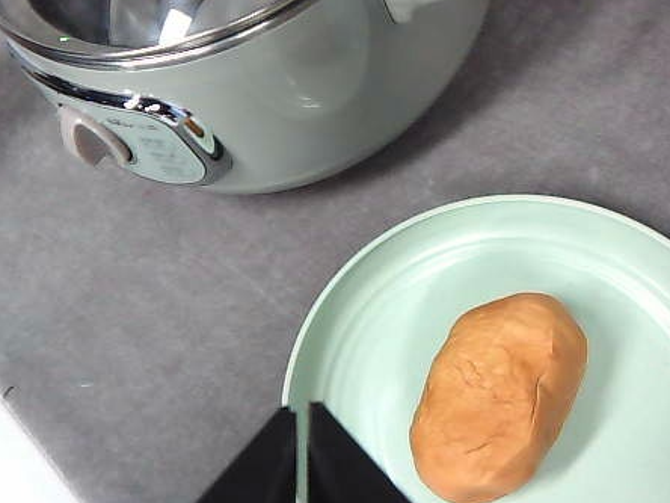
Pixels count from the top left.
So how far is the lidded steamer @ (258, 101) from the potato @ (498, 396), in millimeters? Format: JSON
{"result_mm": 153}
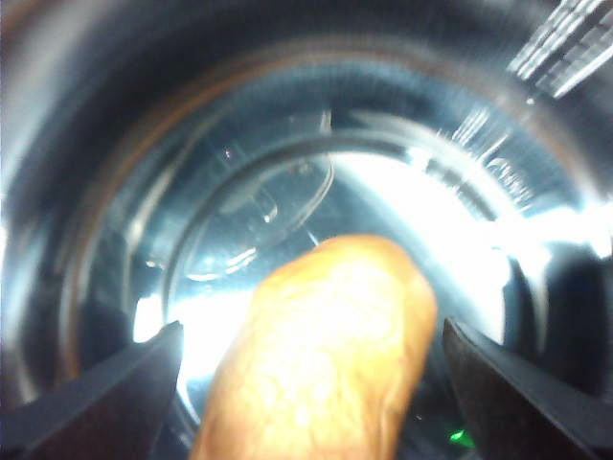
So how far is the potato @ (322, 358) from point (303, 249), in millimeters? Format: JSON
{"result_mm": 88}
